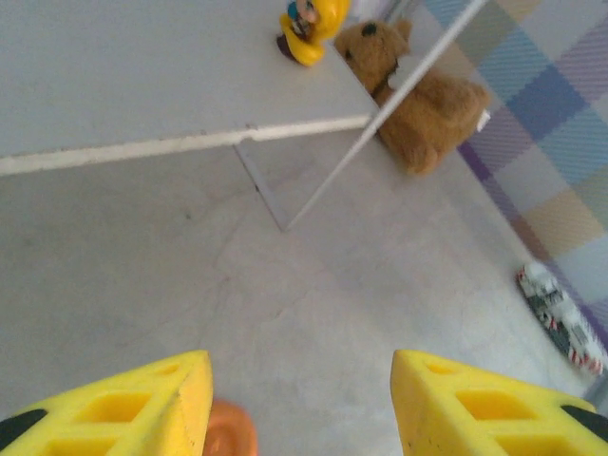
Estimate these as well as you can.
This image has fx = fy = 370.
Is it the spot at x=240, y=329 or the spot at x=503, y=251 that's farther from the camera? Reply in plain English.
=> The spot at x=503, y=251.
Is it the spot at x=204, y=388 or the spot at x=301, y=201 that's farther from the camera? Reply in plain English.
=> The spot at x=301, y=201.
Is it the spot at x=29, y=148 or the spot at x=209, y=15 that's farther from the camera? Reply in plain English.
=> The spot at x=209, y=15.
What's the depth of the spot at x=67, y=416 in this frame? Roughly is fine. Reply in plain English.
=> The camera is 62 mm from the spot at x=67, y=416.
